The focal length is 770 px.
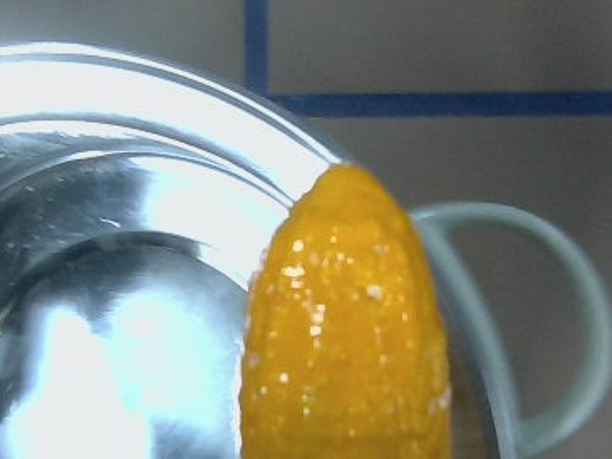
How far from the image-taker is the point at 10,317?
0.937ft

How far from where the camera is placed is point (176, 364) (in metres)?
0.285

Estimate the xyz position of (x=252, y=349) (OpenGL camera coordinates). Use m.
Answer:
(-0.010, -0.022, -0.143)

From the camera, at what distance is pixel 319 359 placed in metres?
0.136

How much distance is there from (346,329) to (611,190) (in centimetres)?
22.4

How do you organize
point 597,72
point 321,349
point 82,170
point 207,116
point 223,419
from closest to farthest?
point 321,349 < point 207,116 < point 82,170 < point 223,419 < point 597,72

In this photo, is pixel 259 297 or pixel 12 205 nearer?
pixel 259 297

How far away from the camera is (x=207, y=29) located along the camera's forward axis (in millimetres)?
329

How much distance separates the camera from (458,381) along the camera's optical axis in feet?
0.632

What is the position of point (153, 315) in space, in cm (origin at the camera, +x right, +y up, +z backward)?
(-5.6, -3.2, -28.4)

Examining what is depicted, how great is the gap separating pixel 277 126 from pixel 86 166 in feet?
0.313

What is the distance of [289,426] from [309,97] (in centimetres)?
21.1

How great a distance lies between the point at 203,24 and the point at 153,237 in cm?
10.4

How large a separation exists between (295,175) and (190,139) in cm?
2.8

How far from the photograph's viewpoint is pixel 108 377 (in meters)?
0.287

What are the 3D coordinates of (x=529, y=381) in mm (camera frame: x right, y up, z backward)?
(94, -64, -328)

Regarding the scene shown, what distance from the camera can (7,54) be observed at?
0.188 metres

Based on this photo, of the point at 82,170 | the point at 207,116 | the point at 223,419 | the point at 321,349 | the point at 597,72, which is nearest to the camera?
the point at 321,349

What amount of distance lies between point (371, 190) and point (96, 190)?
0.478 feet

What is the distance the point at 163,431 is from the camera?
0.285 meters

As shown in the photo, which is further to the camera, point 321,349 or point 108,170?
point 108,170

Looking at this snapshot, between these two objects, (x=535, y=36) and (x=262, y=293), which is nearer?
(x=262, y=293)

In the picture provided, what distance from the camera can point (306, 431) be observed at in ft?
0.444
